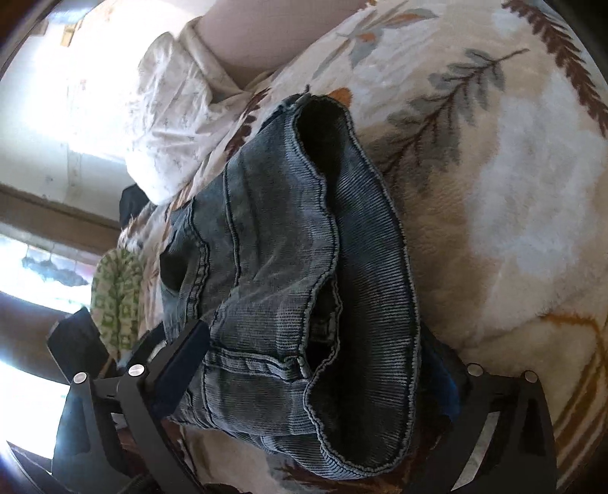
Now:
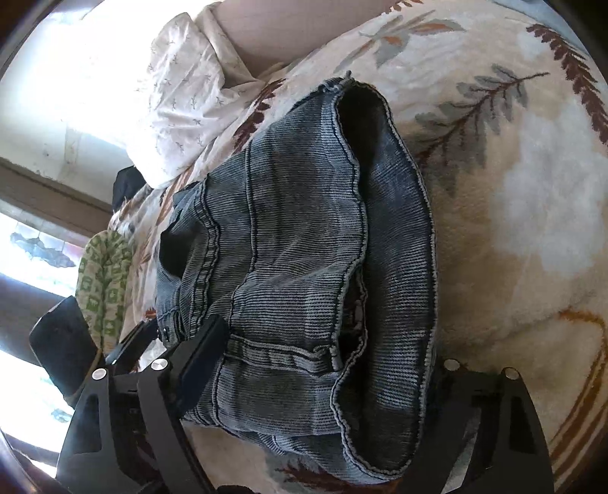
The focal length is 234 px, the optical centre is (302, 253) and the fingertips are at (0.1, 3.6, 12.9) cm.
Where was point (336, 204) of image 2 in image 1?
[308, 218]
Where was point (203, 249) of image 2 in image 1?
[195, 266]
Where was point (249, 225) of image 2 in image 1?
[232, 244]
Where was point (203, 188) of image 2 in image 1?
[190, 210]
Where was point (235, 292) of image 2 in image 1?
[220, 306]
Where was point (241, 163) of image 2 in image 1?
[220, 185]
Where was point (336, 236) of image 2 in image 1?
[310, 249]
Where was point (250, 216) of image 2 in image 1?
[232, 235]
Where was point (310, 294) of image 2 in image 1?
[280, 308]
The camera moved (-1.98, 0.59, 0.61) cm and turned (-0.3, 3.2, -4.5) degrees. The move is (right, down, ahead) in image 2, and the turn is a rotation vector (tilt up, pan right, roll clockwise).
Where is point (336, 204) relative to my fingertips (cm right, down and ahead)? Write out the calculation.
Same point in image 1: (308, 218)
Lens distortion: small
With the camera's turn undone = (308, 218) rotated by (0.3, -3.2, 4.5) degrees = (298, 217)
Parallax in x = 298 - 336 = -38 px
Pixels from centre = 298 - 302 = -4 px
Depth = (focal length * move right - pixels from centre * move ahead) / parallax = (234 * (-1.98) - (-4) * 0.61) / (-38) = (-463.32 - (-2.44)) / (-38) = -460.88 / (-38) = 12.1 cm
Right of the camera = (x - centre x) * depth / focal length = (336 - 302) * 12.1 / 234 = 1.8 cm
Down from the camera = (y - centre y) * depth / focal length = (204 - 253) * 12.1 / 234 = -2.5 cm
From the fingertips = (right, down, depth) - fingertips = (1.8, -2.5, 12.1) - (0.1, 3.6, 12.9) = (1.7, -6.1, -0.8) cm
Between the fingers? no
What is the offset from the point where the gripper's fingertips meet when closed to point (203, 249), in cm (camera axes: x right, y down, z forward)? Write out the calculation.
Same point in image 1: (195, 266)
Lens distortion: too large to triangulate
Depth by eye: about 14.0 cm
Right of the camera: about -6.3 cm
Down from the camera: about -0.3 cm
From the fingertips = (right, down, depth) - fingertips = (-6.3, -0.3, 14.0) - (0.1, 3.6, 12.9) = (-6.4, -3.9, 1.1) cm
Between the fingers? no
